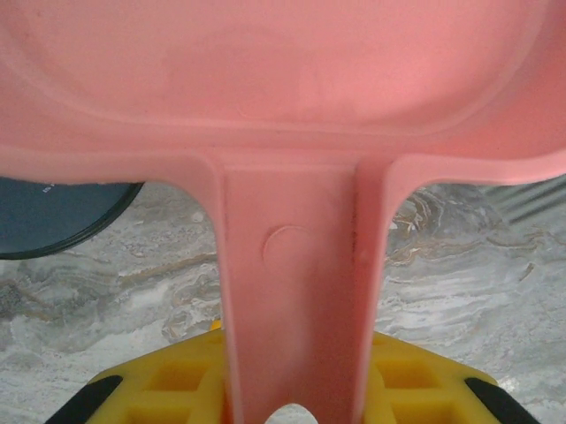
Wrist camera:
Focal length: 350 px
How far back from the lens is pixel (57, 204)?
That's 0.250 meters.

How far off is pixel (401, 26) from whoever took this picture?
Looks like 0.082 meters.

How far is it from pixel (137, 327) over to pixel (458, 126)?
I get 0.305 meters.

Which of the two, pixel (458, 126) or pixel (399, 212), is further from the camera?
Pixel (399, 212) is deeper.

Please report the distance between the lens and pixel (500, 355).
Close to 0.318 meters.

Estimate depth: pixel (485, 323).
Around 0.324 meters.

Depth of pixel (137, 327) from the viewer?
Close to 0.301 meters.

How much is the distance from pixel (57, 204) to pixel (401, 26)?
Best guess: 0.260 meters.

